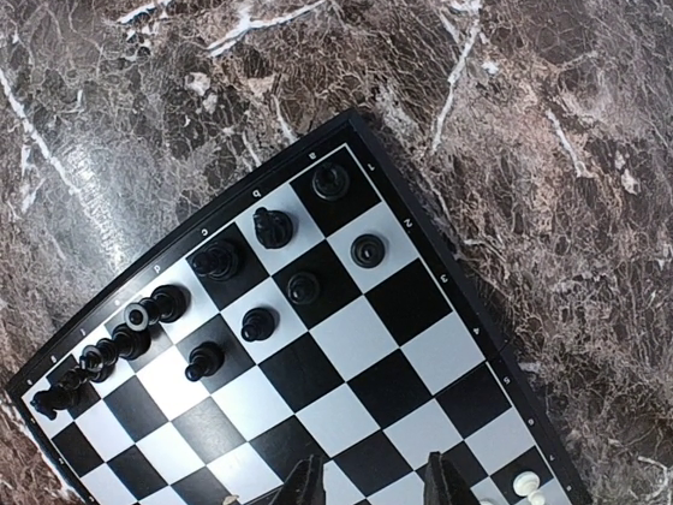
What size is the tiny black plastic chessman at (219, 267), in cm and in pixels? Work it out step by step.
True size: about 1.8 cm
Edge pixels: (207, 246), (227, 279)
Apparent size = sqrt((227 - 207)^2 + (279 - 246)^2) = 39 px
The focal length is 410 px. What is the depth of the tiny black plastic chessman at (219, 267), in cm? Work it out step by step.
Depth = focal length * true size / apparent size = 410 * 1.8 / 39 = 18.9 cm
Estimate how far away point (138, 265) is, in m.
0.186
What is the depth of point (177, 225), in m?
0.202
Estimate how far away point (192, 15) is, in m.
0.191
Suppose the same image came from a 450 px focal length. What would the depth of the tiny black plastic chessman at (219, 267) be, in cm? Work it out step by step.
Depth = focal length * true size / apparent size = 450 * 1.8 / 39 = 20.8 cm
